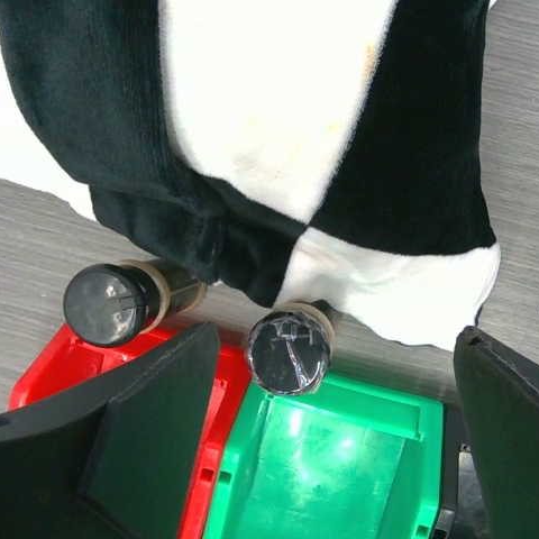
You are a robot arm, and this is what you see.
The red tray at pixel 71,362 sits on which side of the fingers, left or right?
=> left
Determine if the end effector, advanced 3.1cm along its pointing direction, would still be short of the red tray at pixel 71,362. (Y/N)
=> Y.
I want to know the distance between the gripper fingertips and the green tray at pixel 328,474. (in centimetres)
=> 22.9
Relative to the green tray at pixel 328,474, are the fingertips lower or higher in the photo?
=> Higher.
